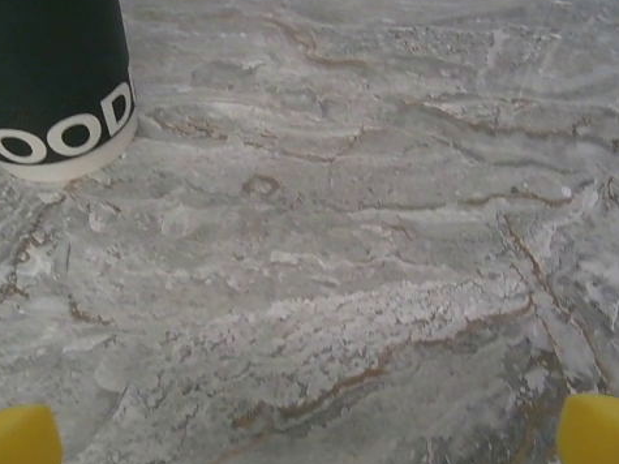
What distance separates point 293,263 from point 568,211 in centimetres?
11.2

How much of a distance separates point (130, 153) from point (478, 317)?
0.502ft

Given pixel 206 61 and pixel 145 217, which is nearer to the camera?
pixel 145 217

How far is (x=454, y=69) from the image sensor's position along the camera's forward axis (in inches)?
10.12

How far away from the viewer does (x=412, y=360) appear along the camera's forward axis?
0.532 ft

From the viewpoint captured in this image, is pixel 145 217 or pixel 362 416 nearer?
pixel 362 416

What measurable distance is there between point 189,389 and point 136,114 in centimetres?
12.8

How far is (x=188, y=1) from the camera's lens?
0.954ft

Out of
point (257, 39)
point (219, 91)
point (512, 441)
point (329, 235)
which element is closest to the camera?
point (512, 441)

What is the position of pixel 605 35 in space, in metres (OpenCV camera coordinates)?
(0.163, -0.108, 0.280)

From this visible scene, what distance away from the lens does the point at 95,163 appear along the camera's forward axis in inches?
8.06

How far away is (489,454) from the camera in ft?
0.48

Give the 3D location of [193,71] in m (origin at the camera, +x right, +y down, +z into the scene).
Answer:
(-0.058, -0.080, 0.251)

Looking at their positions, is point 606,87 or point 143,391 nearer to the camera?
point 143,391

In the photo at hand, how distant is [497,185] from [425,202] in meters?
0.03

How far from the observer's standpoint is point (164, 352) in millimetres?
161

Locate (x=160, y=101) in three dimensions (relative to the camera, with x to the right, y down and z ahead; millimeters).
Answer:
(-70, -61, 236)

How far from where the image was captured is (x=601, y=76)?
257 millimetres

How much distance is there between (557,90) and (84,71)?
0.699 ft

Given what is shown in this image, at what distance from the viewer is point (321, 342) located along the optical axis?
165mm

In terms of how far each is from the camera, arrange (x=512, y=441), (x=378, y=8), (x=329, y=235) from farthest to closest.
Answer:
(x=378, y=8) > (x=329, y=235) > (x=512, y=441)

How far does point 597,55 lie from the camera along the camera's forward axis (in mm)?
268

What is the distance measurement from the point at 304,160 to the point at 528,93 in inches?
4.70
